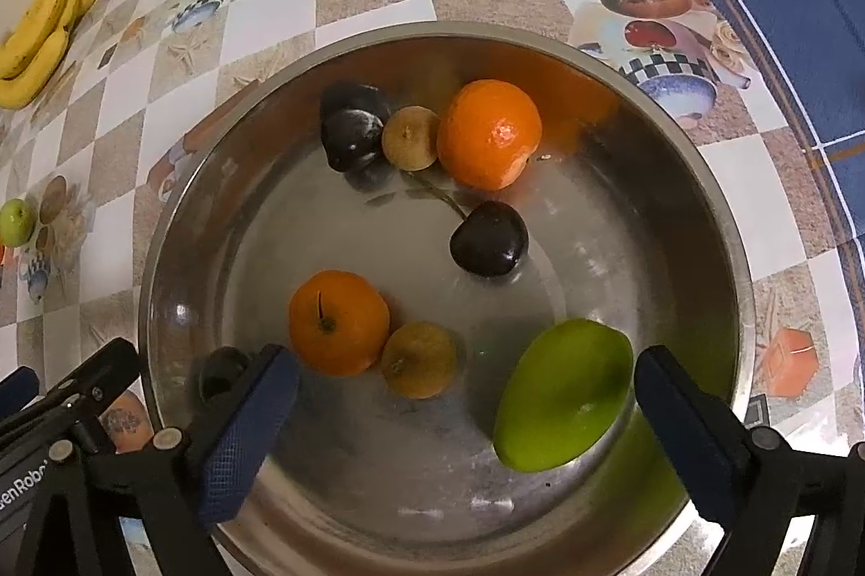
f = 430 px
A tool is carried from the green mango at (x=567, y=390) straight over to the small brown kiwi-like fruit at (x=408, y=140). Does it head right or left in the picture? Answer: Left.
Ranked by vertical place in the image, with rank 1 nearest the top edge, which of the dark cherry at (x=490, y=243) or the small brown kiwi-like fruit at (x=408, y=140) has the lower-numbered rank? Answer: The small brown kiwi-like fruit.
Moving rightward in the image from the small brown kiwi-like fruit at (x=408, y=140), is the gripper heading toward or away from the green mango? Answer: Toward.
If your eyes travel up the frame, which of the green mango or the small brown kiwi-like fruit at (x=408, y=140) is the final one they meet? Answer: The small brown kiwi-like fruit.
